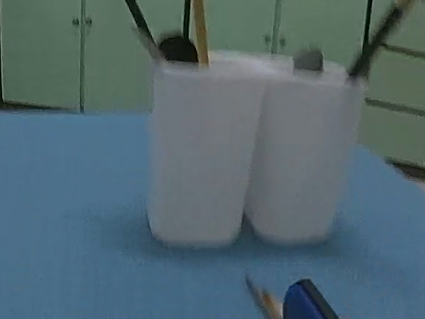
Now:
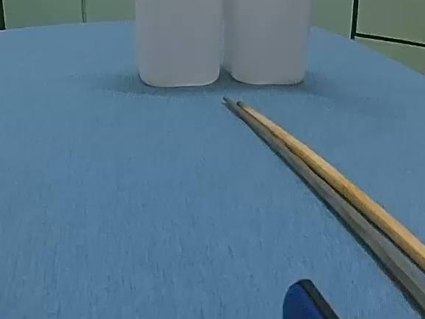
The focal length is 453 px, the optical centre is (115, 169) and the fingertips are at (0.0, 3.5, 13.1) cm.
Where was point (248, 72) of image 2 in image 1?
[272, 223]
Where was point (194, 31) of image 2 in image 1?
[220, 186]
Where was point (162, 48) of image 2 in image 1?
[180, 200]
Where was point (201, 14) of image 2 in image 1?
[231, 167]
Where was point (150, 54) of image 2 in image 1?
[166, 205]
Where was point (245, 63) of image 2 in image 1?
[270, 214]
